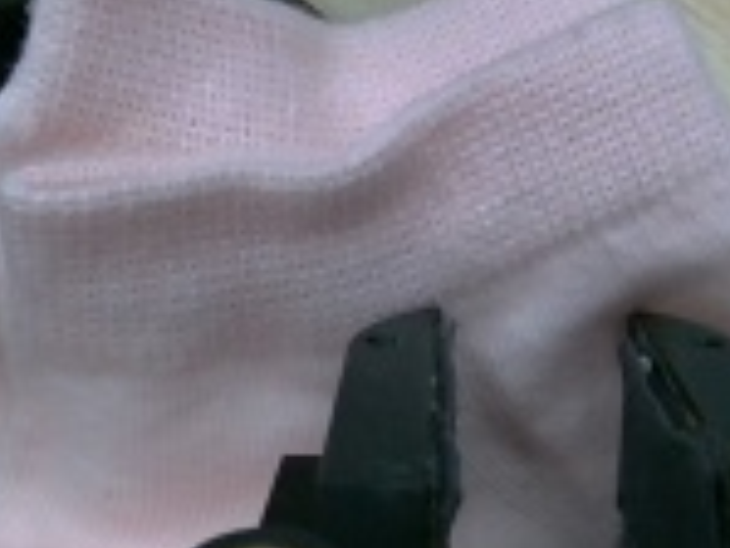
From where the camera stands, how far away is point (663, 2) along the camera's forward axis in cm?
9.2

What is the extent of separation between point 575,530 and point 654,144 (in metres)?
0.04

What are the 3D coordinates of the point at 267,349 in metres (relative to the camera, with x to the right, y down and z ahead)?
(-0.008, 0.007, 0.094)

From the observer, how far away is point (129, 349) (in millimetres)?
97

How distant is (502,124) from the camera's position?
3.89 inches

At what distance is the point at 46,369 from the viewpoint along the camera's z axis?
0.309 ft

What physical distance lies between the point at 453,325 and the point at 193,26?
0.04 metres

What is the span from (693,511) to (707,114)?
39mm

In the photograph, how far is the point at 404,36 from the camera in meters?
0.11

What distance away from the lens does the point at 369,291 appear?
0.10 meters

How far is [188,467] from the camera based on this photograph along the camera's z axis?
0.09m

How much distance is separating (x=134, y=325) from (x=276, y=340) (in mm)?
14

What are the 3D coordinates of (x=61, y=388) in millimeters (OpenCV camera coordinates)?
(-26, 10, 93)

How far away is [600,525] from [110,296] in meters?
0.05

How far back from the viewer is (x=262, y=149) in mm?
105

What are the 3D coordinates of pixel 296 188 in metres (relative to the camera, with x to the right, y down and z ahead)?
(-0.006, -0.008, 0.099)

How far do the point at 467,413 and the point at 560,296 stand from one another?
0.01 meters

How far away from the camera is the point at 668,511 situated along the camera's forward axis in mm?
76
